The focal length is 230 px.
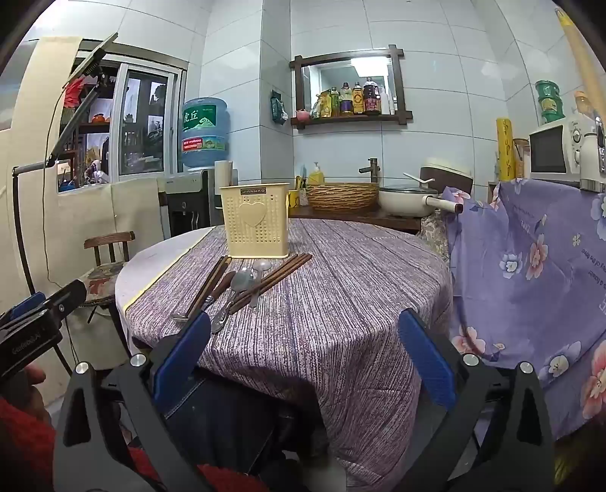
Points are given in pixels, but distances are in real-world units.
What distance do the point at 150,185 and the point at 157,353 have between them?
1.295 metres

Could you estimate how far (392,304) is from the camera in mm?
288

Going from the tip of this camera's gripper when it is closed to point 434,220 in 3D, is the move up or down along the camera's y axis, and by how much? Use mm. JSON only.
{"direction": "up", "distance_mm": 134}

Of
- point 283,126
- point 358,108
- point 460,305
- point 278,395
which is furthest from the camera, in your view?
point 283,126

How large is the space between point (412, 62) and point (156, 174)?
170.4 centimetres

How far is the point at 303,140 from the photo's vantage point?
1.446 m

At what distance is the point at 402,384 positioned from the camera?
237 mm

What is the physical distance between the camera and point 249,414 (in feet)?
0.724

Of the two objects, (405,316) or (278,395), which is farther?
(278,395)

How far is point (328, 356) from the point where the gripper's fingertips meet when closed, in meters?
0.118

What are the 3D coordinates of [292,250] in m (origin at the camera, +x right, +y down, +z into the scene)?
(-0.026, 0.015, 0.536)

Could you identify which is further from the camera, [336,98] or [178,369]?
[336,98]

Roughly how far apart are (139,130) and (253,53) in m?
0.787

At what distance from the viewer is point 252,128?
1.132 meters

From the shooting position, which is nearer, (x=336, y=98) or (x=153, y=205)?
(x=153, y=205)

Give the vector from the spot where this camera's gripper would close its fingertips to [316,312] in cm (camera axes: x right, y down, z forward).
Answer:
(1.4, 4.8, 15.3)

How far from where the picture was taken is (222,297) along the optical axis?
1.056ft

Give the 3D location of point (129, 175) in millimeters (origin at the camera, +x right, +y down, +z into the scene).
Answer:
(-920, -366, 940)

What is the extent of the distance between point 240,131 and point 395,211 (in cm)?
91.7

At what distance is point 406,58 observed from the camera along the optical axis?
1.017 meters

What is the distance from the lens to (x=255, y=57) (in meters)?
1.000

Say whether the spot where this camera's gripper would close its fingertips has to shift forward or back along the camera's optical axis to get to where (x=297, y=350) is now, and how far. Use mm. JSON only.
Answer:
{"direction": "forward", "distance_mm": 84}

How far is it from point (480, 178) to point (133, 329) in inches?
63.59

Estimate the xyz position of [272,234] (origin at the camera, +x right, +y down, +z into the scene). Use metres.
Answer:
(-0.063, -0.019, 0.474)

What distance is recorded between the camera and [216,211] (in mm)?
1098

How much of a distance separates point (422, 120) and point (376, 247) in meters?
1.092

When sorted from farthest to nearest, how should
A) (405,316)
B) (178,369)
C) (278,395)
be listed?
(278,395) → (405,316) → (178,369)
